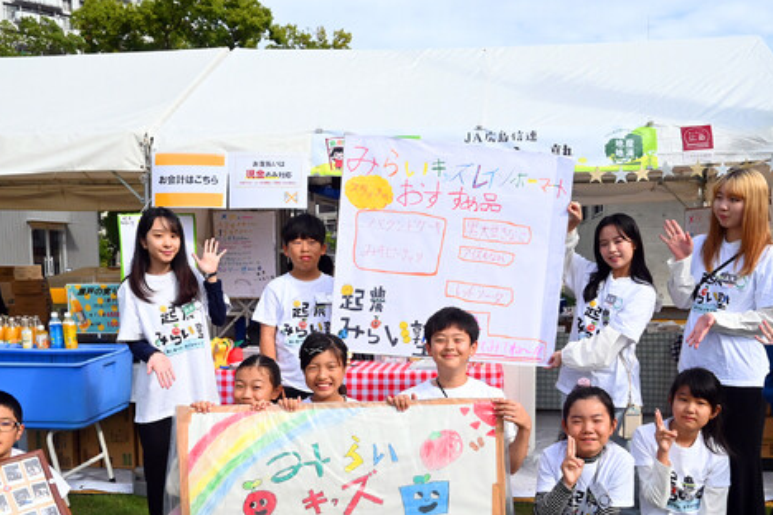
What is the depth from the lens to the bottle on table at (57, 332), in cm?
502.3
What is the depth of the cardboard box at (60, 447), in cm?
518.0
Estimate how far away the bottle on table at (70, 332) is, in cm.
502.7
